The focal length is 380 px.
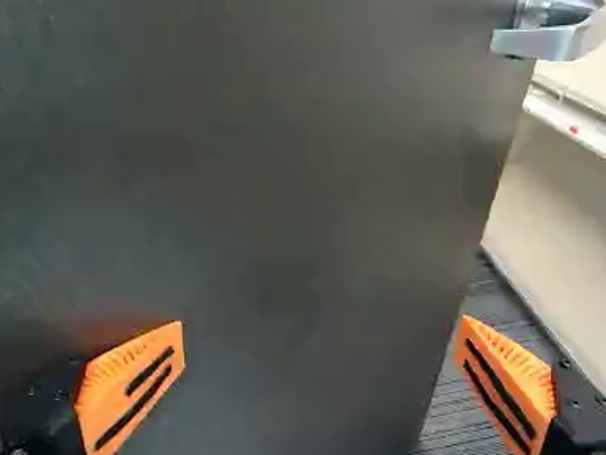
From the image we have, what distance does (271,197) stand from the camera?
0.645 feet

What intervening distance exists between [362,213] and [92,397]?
0.198 m

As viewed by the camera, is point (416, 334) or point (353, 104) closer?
point (353, 104)

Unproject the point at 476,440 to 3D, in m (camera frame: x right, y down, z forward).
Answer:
(0.456, 0.560, 0.955)

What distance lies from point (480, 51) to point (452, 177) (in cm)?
11.2

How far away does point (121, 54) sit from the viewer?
0.122m

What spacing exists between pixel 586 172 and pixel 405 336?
36.87 inches

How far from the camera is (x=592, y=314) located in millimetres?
1049

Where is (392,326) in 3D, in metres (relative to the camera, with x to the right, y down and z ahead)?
(0.103, 0.113, 0.425)

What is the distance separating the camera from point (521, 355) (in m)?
0.144

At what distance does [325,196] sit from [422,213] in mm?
157

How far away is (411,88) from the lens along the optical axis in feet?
0.820

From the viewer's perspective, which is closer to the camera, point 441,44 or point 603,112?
point 441,44

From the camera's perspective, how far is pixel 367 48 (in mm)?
203

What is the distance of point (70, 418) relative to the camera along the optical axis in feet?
0.363

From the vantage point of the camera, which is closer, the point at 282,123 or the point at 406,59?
the point at 282,123

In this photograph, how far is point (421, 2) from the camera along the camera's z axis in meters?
0.220

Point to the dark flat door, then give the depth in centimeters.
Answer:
[262, 162], 18.2 centimeters
